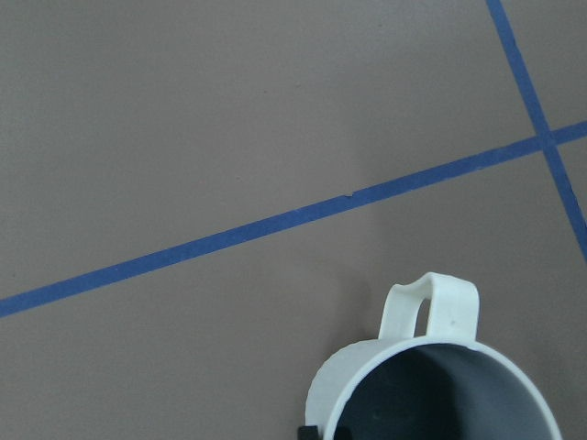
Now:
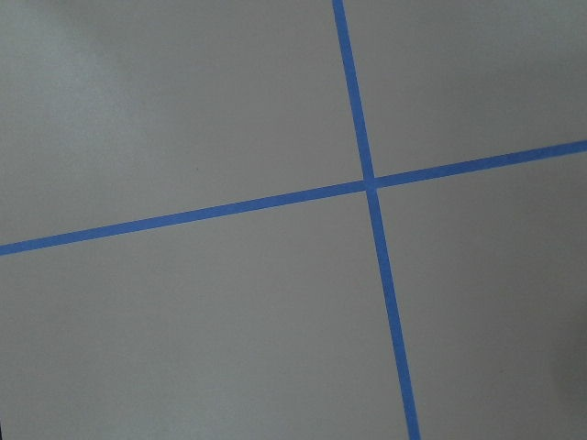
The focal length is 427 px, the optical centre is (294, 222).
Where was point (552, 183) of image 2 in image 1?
[190, 299]
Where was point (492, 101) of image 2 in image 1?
[94, 186]
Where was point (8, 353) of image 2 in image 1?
out of view
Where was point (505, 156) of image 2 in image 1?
[120, 266]
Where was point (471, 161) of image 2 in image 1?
[70, 280]
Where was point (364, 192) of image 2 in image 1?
out of view
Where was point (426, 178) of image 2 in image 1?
[4, 314]
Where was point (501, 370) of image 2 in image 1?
out of view
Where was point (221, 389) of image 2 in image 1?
out of view
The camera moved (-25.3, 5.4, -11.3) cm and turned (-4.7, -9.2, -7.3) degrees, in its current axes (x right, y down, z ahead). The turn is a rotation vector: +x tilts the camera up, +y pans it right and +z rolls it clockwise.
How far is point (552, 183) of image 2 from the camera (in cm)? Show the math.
Match in image 1: (190, 299)
Lens distortion: small
Corrected for the turn = (190, 299) rotated by (4.7, 9.2, 7.3) degrees = (255, 253)
Parallax in x = 255 − 552 = -297 px
Pixels from centre = 255 − 294 = -39 px
Depth = (focal length × move right − pixels from centre × move ahead) ÷ parallax = (427 × (-25.3) − (-39) × (-11.3)) ÷ (-297) = (-10803.1 − 440.7) ÷ (-297) = -11243.8 ÷ (-297) = 37.9 cm
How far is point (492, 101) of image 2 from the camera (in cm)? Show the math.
Match in image 1: (94, 186)
Lens distortion: small
Corrected for the turn = (94, 186) rotated by (4.7, 9.2, 7.3) degrees = (178, 134)
Parallax in x = 178 − 492 = -314 px
Pixels from centre = 178 − 294 = -116 px
Depth = (focal length × move right − pixels from centre × move ahead) ÷ parallax = (427 × (-25.3) − (-116) × (-11.3)) ÷ (-314) = (-10803.1 − 1310.8) ÷ (-314) = -12113.9 ÷ (-314) = 38.6 cm
